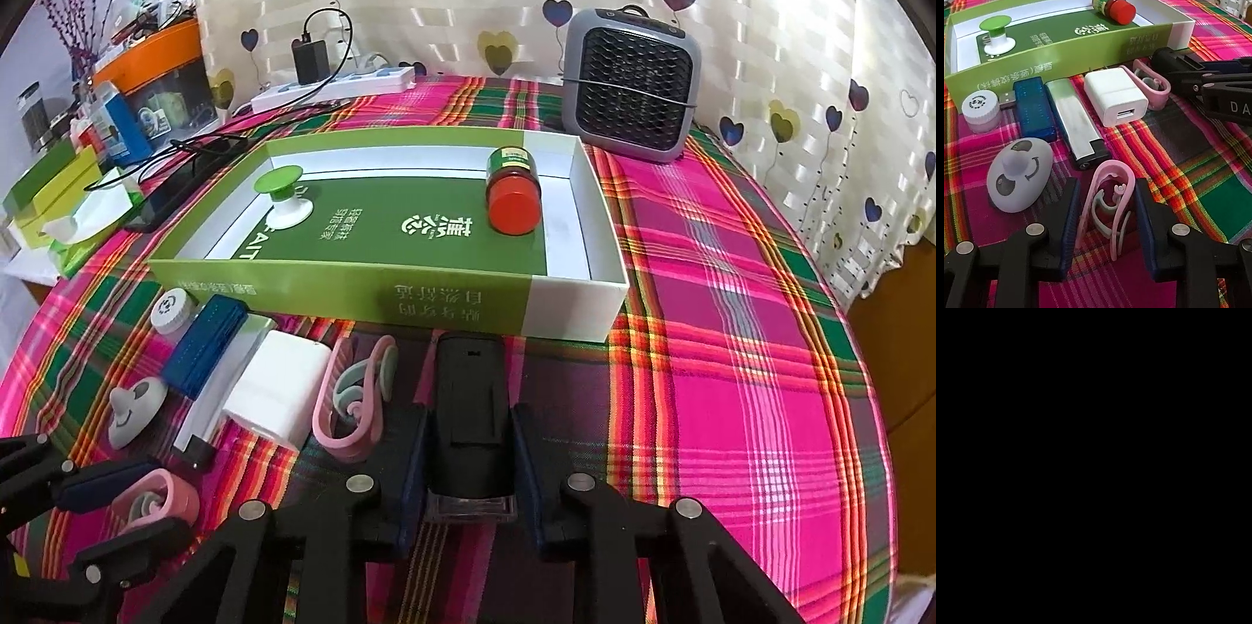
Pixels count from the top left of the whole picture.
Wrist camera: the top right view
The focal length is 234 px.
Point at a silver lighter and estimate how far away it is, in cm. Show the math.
Location: (1076, 128)
Edge pixels: (1059, 129), (1088, 115)
Apparent size = sqrt((1088 - 1059)**2 + (129 - 115)**2) = 32 px
Real size ~ 2.1 cm
Depth = focal length * real size / apparent size = 234 * 2.1 / 32 = 15.4 cm
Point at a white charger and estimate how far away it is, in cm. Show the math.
Location: (1117, 98)
Edge pixels: (1093, 107), (1135, 84)
Apparent size = sqrt((1135 - 1093)**2 + (107 - 84)**2) = 48 px
Real size ~ 3.3 cm
Depth = focal length * real size / apparent size = 234 * 3.3 / 48 = 16.1 cm
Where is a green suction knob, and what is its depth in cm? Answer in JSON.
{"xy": [995, 35], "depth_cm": 19.7}
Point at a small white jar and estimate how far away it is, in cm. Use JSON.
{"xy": [980, 109], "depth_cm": 13.6}
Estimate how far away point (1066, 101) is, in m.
0.160
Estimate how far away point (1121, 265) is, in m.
0.100
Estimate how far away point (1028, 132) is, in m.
0.133
